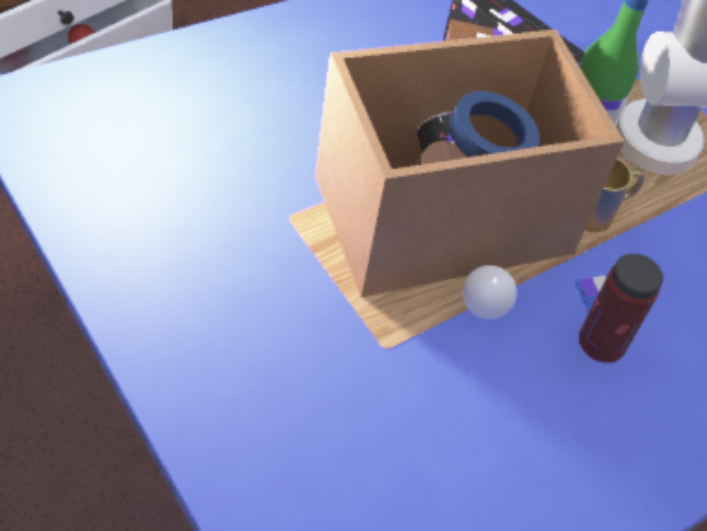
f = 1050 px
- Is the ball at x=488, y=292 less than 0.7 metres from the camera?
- No.
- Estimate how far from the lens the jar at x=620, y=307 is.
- 1.18 metres.
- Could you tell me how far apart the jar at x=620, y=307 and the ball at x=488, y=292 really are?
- 0.16 metres.
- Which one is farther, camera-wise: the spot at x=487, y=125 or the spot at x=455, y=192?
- The spot at x=487, y=125.
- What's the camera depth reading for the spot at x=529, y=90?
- 1.38 metres.
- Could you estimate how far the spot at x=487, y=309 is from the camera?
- 1.26 metres.
